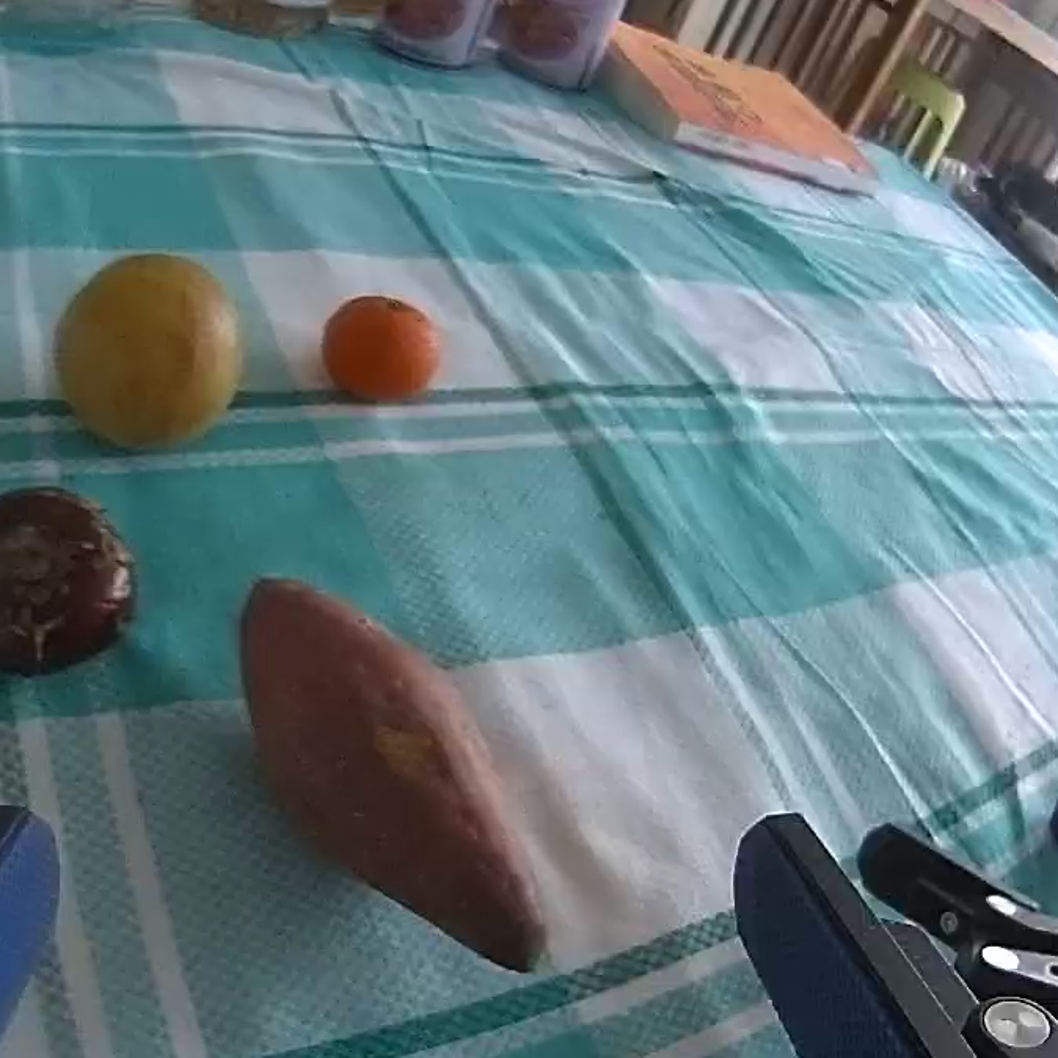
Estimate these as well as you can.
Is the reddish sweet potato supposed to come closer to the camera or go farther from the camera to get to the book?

farther

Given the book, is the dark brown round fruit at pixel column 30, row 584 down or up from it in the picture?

down

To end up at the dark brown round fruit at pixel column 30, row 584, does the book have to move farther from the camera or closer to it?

closer

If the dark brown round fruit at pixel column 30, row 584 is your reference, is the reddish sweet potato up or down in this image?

down

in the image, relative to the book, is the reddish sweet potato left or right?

left

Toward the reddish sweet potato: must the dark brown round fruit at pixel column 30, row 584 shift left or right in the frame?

right

